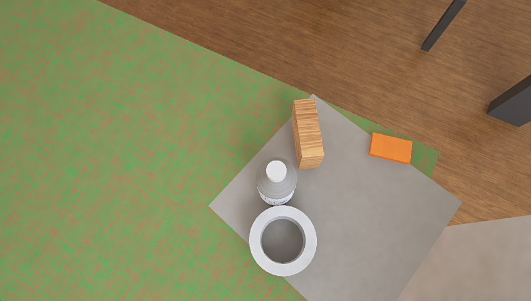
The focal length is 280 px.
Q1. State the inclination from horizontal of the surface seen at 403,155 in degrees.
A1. 0

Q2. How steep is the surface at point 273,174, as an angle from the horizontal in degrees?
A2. 0

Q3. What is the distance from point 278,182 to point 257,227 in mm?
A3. 102

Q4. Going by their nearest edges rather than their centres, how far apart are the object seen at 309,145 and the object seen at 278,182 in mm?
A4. 24

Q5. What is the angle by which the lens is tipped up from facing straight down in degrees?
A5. 19

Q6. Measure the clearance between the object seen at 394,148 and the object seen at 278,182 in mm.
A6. 162

